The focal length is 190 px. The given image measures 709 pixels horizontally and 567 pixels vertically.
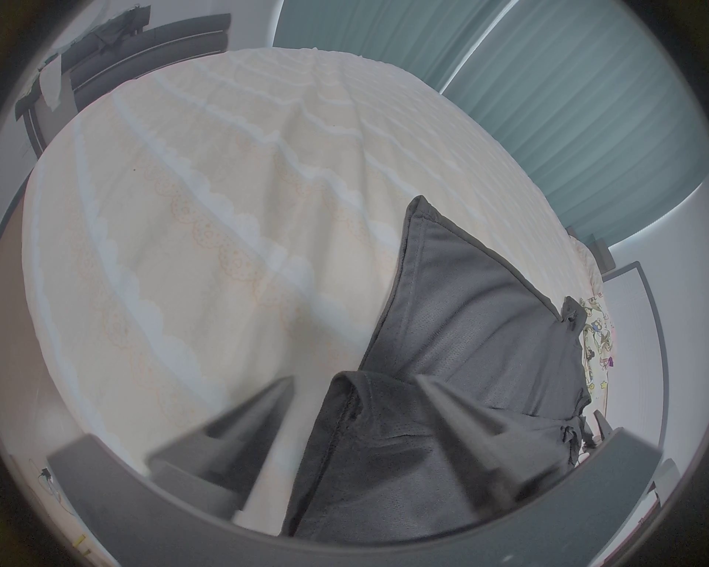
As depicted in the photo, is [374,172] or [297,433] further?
[374,172]

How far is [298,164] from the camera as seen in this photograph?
0.461ft

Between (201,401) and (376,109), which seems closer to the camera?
(201,401)

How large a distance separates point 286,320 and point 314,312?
1.5cm

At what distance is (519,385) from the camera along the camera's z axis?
0.143 metres

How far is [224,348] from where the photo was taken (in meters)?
0.083

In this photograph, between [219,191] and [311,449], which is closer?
[311,449]

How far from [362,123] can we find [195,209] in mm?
225

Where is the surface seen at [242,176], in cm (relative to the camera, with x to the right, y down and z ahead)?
(-8.3, -7.9, 11.8)

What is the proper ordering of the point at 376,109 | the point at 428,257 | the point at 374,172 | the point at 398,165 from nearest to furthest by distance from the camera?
the point at 428,257, the point at 374,172, the point at 398,165, the point at 376,109

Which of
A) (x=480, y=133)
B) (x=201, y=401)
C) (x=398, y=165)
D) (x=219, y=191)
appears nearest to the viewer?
(x=201, y=401)

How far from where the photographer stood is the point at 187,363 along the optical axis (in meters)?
0.073

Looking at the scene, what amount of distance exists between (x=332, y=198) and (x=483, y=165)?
446 millimetres

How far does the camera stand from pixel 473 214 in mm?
222

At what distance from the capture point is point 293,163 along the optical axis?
13.8cm

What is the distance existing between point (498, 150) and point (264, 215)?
38.14 inches

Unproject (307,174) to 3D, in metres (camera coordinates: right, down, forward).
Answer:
(-0.038, -0.088, 0.140)

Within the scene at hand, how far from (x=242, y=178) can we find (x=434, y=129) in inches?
15.63

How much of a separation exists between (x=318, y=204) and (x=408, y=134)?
0.238 meters

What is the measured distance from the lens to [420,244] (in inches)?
5.86

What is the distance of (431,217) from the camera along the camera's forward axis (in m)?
0.164

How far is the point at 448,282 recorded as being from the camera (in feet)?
0.484

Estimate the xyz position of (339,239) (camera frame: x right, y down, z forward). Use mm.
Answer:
(-10, -30, 127)
